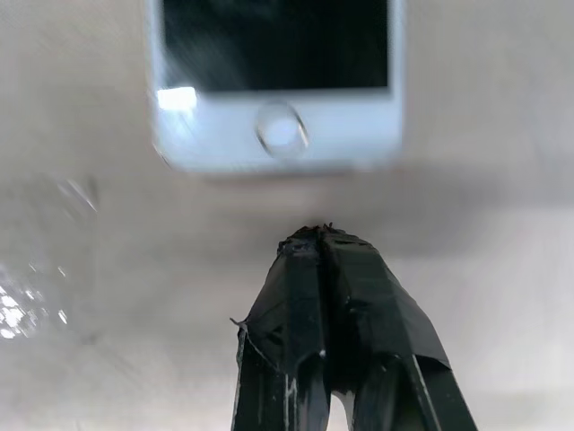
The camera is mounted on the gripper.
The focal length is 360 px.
distance from camera to point (176, 416)?

About 11.2 cm

hey which is further back, point (320, 413) or point (265, 98)

Point (265, 98)

Based on this photo, what's the distance between point (320, 413) and the round home button at (281, 130)?

About 6.0 cm

